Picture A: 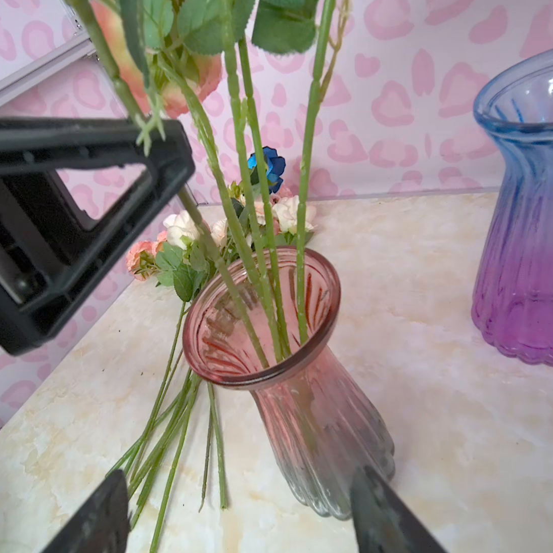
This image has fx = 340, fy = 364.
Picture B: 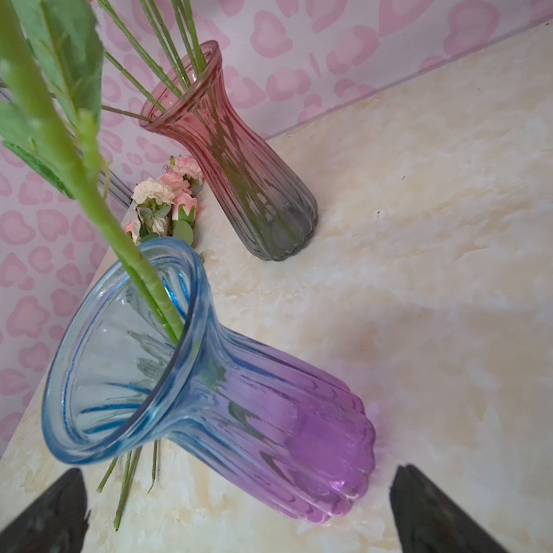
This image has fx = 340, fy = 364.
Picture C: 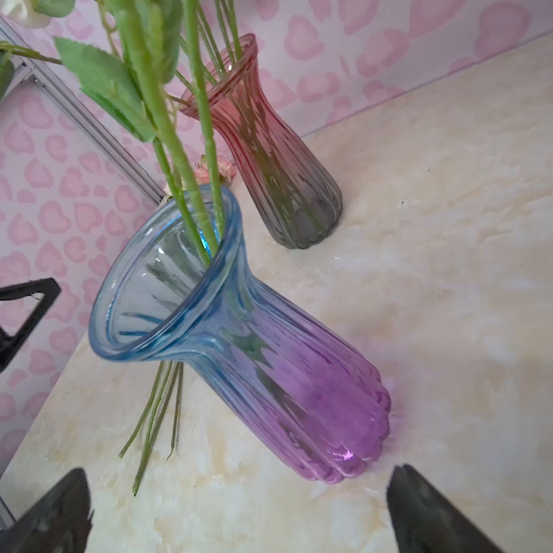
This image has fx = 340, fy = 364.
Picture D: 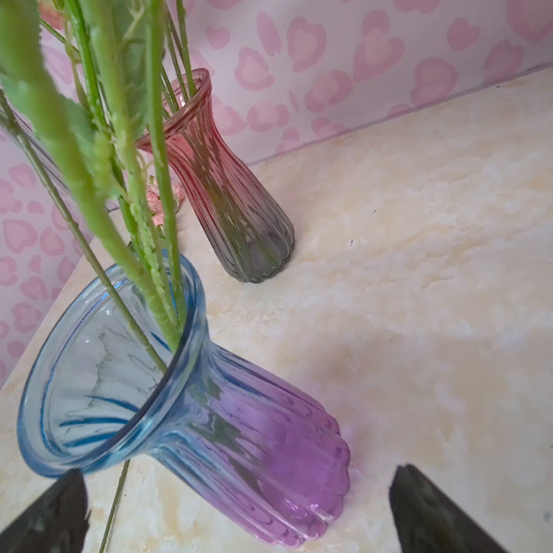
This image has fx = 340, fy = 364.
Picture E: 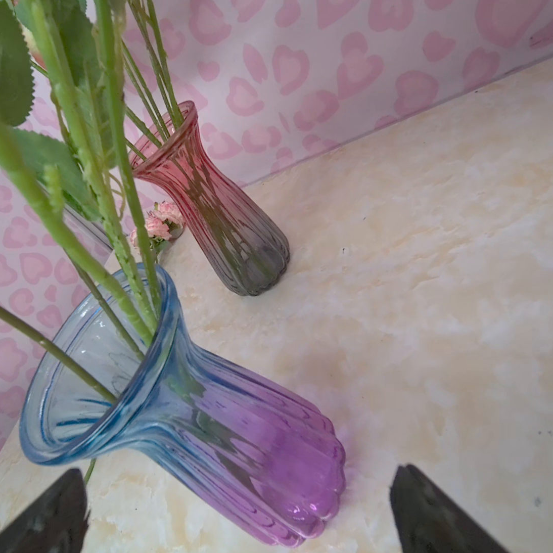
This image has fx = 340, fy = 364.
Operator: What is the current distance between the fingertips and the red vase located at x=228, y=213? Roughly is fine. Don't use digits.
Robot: Thirty-three centimetres
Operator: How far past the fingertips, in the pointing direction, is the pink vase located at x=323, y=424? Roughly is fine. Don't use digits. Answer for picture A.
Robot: Ten centimetres
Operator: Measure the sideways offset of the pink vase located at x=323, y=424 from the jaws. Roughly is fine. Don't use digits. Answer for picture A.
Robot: Right: six centimetres
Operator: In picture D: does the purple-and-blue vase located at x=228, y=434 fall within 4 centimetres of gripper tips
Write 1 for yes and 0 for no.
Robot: 0
